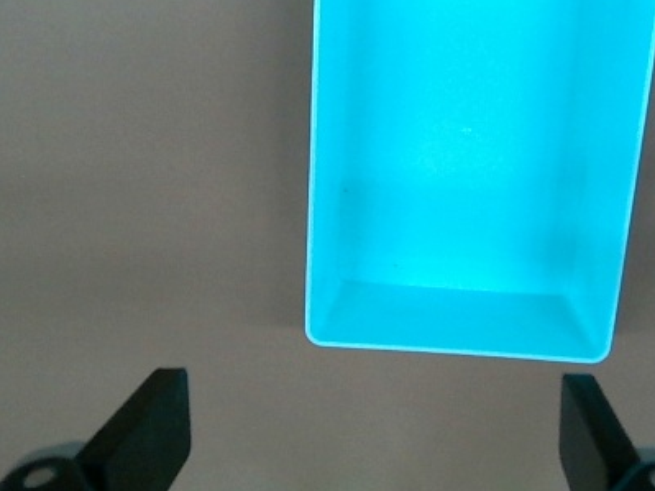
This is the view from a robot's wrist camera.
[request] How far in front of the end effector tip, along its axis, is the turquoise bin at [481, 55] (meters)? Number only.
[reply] 0.384
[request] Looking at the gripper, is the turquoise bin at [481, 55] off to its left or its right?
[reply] right
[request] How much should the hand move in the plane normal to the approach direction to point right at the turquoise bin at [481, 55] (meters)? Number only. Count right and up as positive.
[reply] (0.064, 0.100)
